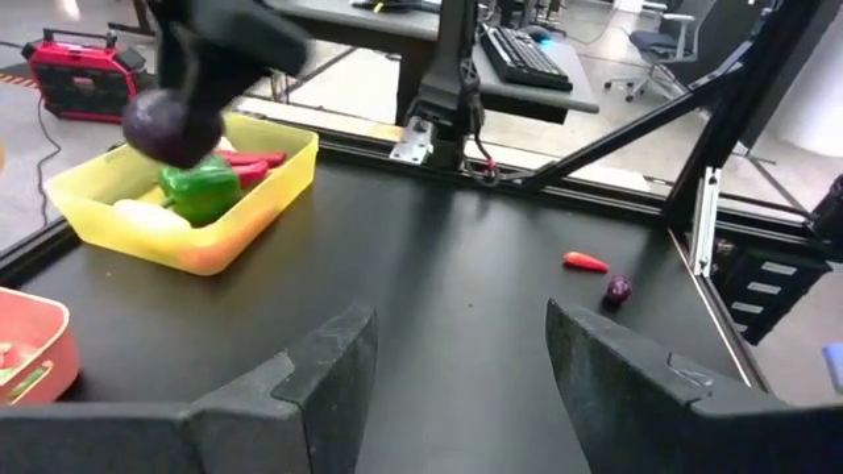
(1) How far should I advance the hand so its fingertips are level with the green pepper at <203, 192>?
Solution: 35.6 centimeters
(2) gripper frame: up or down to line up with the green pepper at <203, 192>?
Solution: down
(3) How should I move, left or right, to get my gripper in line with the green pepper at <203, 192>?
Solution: left
